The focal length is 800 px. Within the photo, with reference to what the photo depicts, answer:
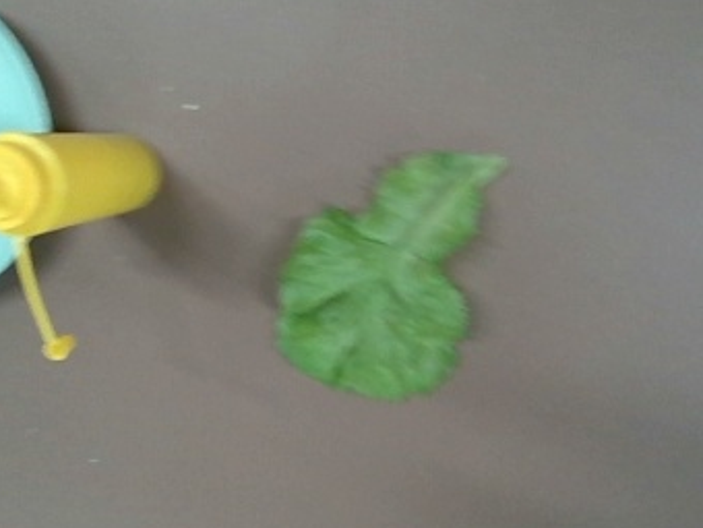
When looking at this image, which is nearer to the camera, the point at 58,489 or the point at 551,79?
the point at 551,79

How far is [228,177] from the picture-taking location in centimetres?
48.4

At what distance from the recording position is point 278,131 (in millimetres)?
477

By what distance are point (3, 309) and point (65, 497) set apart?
0.135 meters

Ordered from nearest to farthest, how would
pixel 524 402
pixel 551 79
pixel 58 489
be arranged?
pixel 551 79 → pixel 524 402 → pixel 58 489

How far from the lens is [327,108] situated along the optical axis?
1.548 feet

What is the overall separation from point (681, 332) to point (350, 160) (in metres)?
0.219

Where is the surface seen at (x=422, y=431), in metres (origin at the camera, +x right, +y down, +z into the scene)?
(0.044, 0.105, 0.499)

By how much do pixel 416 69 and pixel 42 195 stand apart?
0.732 ft

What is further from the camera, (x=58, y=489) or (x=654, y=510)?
(x=58, y=489)

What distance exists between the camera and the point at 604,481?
492 mm

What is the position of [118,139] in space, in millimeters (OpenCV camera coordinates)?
(-130, -69, 445)

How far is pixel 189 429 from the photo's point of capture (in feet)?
1.689

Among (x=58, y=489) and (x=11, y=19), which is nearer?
(x=11, y=19)

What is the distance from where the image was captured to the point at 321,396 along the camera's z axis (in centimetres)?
50.2

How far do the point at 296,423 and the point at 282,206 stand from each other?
0.138 metres

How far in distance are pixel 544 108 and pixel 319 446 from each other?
246 millimetres

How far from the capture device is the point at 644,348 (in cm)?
47.6

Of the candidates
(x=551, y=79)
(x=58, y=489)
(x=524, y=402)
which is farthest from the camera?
(x=58, y=489)

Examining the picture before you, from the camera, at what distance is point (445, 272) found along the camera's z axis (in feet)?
1.578

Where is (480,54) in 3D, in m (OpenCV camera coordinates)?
(0.073, -0.117, 0.458)

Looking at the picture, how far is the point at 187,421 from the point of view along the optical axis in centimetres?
51.4

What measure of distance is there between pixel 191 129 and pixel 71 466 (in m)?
0.241
